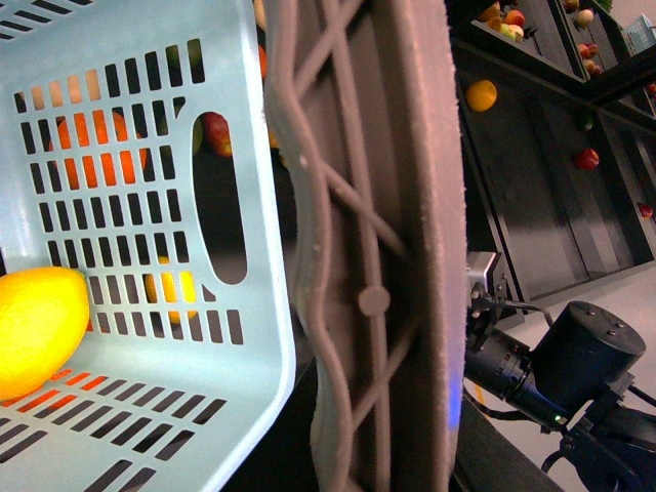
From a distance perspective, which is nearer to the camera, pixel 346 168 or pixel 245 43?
pixel 346 168

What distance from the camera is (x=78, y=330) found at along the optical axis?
0.916ft

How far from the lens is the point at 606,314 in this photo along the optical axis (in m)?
0.351

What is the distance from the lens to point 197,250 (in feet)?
0.888

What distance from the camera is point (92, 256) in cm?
29.5

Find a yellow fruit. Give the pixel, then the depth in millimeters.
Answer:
(35, 328), 254 millimeters

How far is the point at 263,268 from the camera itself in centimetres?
23.8

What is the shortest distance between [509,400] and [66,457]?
34.0 centimetres

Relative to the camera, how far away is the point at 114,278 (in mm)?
291

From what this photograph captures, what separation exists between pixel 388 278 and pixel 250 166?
17.0 centimetres

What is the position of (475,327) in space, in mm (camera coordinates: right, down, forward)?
(134, 70, 368)

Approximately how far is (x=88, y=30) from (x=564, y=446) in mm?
475

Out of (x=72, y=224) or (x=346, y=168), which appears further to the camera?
(x=72, y=224)

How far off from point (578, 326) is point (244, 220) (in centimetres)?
28.5

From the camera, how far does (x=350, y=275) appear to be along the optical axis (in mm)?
71

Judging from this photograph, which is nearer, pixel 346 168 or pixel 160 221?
pixel 346 168

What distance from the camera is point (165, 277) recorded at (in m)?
0.282

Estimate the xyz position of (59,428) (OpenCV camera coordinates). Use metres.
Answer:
(-0.157, 0.105, 0.238)
